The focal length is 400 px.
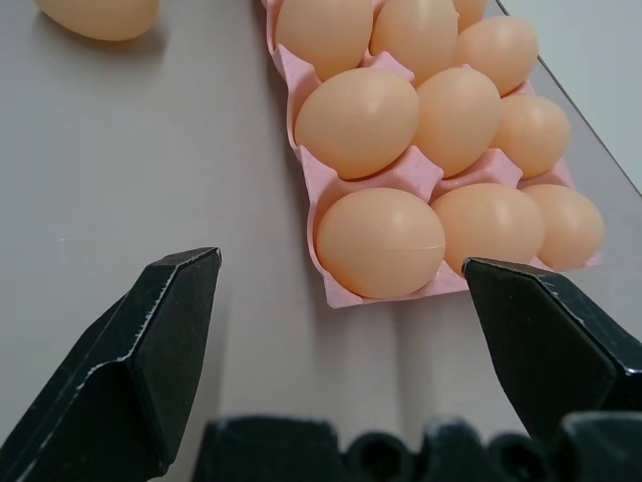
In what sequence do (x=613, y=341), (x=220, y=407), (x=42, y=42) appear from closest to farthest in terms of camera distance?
(x=613, y=341), (x=220, y=407), (x=42, y=42)

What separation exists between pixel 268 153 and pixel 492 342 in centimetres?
12.2

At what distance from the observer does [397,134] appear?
142 mm

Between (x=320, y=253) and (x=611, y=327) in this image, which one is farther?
(x=320, y=253)

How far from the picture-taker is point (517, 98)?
18.1cm

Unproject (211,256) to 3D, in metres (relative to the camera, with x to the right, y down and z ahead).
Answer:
(-0.025, 0.004, 0.094)

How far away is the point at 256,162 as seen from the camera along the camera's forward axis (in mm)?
171

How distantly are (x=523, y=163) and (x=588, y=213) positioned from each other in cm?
3.4

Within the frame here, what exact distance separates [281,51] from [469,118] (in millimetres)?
79

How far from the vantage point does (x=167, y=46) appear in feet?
0.581

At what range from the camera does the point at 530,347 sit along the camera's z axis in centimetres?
7.5

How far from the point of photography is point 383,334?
6.09 inches

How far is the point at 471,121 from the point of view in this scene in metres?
0.157

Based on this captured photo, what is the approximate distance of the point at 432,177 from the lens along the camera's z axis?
153mm

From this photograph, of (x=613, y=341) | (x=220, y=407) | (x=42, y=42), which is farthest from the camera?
(x=42, y=42)

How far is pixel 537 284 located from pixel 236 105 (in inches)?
5.89

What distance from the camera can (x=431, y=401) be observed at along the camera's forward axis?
148 mm

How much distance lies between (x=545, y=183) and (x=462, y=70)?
0.068 meters

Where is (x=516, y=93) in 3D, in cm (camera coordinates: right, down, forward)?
(10.1, -7.4, 19.9)

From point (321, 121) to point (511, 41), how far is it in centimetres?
11.5

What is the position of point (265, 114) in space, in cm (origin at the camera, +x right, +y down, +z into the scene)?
(-2.4, -5.8, 18.4)

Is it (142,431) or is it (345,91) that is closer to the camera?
(142,431)

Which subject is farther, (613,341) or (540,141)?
(540,141)
